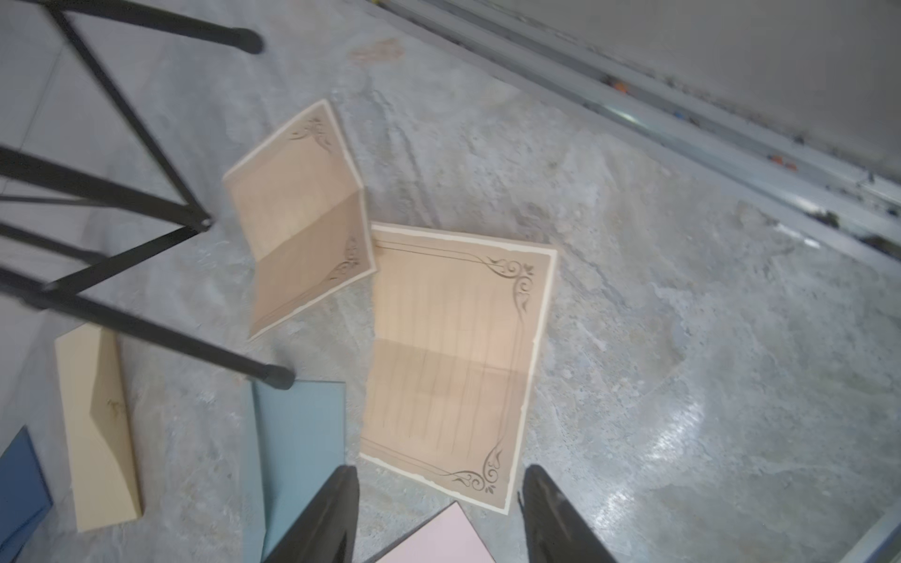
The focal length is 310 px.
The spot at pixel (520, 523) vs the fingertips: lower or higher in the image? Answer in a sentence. In the image, the spot at pixel (520, 523) appears lower than the fingertips.
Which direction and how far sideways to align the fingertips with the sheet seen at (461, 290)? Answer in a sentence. I need to move sideways to line up with the sheet seen at (461, 290), and the move is 1.8 cm right.
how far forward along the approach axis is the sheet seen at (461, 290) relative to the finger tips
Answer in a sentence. To be level with the sheet seen at (461, 290), the gripper must still advance 16.3 cm.
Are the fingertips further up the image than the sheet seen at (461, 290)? No.
